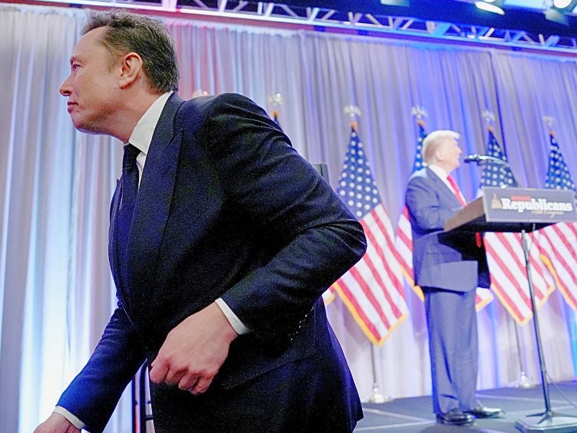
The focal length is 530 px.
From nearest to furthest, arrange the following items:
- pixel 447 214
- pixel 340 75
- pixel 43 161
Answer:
pixel 447 214, pixel 43 161, pixel 340 75

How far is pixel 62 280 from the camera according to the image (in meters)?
4.02

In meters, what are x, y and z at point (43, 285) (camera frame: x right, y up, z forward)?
(-1.81, -0.51, 3.93)

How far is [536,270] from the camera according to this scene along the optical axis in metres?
4.91

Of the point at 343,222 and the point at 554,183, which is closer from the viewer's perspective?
the point at 343,222

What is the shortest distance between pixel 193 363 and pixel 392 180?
14.5ft

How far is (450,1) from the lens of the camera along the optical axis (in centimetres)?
474

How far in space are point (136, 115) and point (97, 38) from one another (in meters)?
0.20

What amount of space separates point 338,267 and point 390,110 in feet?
15.1

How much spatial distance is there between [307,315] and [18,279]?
3.70 metres

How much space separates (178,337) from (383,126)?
4594 millimetres

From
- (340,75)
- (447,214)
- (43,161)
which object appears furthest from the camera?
(340,75)

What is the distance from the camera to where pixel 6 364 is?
3.72 metres

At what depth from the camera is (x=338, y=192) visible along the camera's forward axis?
15.1ft

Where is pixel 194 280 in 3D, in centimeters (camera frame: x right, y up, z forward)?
(-13, -9, 76)

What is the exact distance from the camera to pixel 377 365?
172 inches

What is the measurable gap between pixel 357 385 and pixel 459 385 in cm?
146

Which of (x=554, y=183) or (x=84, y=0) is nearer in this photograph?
(x=84, y=0)

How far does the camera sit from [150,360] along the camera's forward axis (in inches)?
35.1

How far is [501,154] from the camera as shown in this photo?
5.27m

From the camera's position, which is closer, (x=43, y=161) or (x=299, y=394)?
(x=299, y=394)

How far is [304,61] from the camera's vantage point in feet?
16.4

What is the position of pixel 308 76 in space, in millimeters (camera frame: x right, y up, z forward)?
(188, 1312, 4985)
